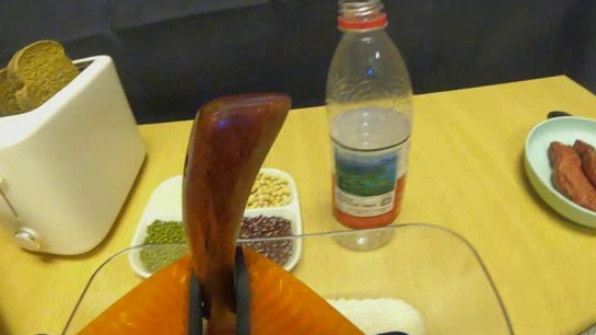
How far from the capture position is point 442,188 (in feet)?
1.188

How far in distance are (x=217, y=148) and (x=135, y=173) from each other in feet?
1.192

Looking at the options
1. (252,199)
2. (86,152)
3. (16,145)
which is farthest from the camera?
(252,199)

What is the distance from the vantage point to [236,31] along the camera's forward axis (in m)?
0.549

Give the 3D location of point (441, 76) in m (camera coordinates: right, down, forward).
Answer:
(0.291, -0.186, 0.634)

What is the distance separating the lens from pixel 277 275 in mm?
126

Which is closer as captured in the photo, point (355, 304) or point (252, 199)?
point (355, 304)

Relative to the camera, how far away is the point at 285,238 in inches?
12.32

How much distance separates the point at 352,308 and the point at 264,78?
0.483 meters

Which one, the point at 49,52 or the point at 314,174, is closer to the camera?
the point at 49,52

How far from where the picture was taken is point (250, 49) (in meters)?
0.574

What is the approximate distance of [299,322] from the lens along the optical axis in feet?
0.327

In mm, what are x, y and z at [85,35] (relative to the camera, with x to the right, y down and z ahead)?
(-380, -264, 508)

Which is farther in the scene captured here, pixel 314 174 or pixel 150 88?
pixel 150 88

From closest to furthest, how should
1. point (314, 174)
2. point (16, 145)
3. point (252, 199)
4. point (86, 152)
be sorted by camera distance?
point (16, 145) < point (86, 152) < point (252, 199) < point (314, 174)

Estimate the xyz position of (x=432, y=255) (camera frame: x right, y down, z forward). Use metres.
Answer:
(0.123, 0.092, 0.293)

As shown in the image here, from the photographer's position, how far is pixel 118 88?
1.157 feet

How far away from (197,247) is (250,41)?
53.5cm

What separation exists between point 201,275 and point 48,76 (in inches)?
11.34

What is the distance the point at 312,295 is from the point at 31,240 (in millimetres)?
305

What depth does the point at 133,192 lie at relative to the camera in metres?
0.395

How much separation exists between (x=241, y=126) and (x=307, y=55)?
1.794 feet

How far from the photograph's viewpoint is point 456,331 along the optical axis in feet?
0.733
